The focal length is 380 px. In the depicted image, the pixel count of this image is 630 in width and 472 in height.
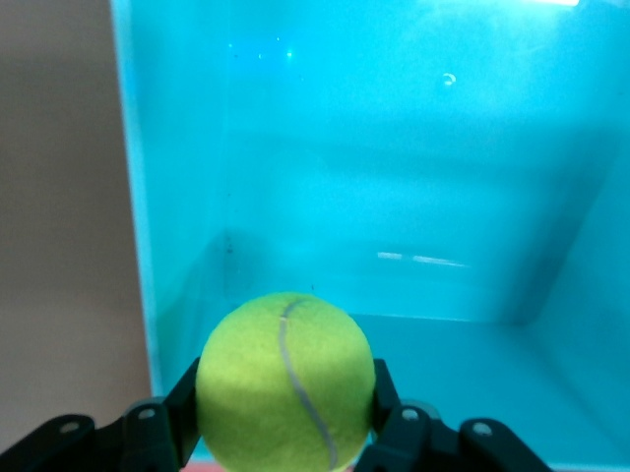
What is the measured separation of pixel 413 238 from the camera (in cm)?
23.8

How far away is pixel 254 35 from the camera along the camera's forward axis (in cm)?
18.0

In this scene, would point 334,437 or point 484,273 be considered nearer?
point 334,437

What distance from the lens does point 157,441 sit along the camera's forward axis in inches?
3.91

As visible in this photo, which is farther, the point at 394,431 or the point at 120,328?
the point at 120,328

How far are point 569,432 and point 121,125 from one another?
0.287 metres

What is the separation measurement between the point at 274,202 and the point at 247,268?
0.162 ft

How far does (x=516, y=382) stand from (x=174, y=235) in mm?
214

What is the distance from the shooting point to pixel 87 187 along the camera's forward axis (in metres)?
0.209

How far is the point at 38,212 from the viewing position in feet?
0.704

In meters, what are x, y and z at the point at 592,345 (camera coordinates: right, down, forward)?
(0.160, 0.063, 0.220)

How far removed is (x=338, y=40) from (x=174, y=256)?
0.127 metres

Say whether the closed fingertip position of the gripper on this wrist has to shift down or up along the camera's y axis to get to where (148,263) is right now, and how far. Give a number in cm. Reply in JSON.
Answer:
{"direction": "up", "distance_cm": 5.1}

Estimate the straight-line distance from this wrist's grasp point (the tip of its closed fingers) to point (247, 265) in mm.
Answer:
93

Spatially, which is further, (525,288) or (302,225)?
(525,288)

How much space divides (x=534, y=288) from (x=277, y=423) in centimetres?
21.5

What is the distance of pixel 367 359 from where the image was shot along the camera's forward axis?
0.134 meters

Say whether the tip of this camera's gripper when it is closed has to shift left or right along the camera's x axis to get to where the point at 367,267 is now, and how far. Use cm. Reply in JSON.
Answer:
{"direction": "right", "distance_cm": 4.3}

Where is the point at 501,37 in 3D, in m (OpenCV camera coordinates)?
(0.091, -0.099, 0.187)

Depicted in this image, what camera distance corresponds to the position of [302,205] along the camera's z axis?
22.3 centimetres

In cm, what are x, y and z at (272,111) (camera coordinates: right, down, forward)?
(-2.3, -6.5, 19.7)

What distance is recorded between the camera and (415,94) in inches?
7.78

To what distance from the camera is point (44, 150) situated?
199mm

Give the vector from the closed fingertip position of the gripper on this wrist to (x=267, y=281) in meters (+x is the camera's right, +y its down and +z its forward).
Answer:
(-0.022, -0.031, 0.083)

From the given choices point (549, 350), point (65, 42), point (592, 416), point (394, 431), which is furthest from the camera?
point (549, 350)

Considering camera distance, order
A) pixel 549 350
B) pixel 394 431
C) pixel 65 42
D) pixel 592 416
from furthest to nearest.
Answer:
pixel 549 350
pixel 592 416
pixel 65 42
pixel 394 431

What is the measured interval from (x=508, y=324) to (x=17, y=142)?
0.324 meters
